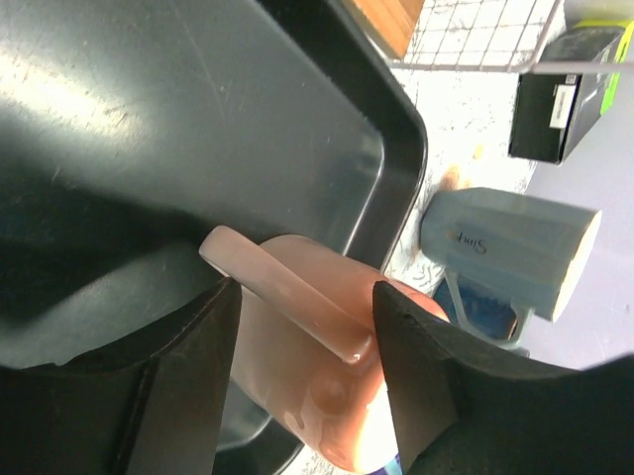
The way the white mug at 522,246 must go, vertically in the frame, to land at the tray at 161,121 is up.
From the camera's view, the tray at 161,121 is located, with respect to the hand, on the left.
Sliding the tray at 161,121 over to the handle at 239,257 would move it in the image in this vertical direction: down.
